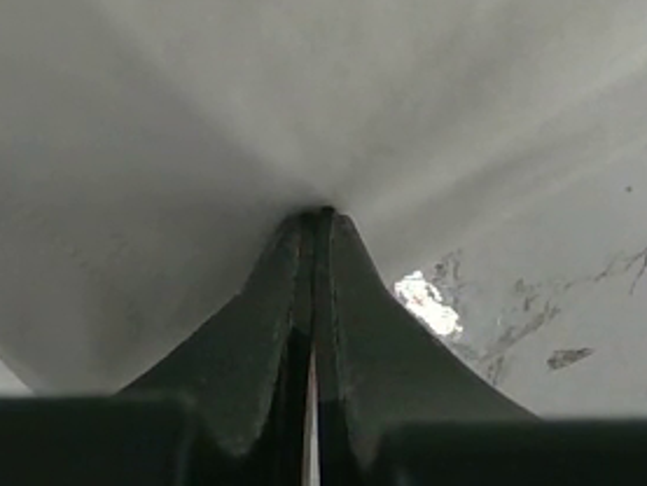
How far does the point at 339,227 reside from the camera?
139mm

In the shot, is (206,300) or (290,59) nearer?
(290,59)

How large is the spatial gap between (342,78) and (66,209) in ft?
0.148

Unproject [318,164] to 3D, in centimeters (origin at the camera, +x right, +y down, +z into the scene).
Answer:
(-0.1, -1.2, 14.2)

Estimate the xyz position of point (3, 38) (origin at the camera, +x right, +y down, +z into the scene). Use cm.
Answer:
(-4.1, -2.6, 11.3)

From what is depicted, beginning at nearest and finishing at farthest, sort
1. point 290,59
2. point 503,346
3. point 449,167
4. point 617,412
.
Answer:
point 290,59, point 449,167, point 503,346, point 617,412

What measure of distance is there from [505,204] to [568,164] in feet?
0.043

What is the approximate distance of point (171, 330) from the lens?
0.162m

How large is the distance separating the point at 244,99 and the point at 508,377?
0.101 metres

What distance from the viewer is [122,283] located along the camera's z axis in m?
0.150

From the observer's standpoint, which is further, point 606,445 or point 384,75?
point 384,75

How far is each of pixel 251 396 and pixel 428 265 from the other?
9.1 cm

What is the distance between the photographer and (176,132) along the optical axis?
0.429ft

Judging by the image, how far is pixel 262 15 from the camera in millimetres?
121

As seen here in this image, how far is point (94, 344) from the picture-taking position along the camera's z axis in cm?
15.8

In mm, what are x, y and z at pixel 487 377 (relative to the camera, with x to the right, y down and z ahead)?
(35, 28, 200)

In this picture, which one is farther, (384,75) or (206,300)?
(206,300)

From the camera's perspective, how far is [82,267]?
14.5 centimetres

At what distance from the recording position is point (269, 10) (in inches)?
4.74

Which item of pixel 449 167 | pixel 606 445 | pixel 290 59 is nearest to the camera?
pixel 606 445

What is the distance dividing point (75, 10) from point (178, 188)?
1.35 inches

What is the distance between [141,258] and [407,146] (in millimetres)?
46

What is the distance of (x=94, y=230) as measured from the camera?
0.141m
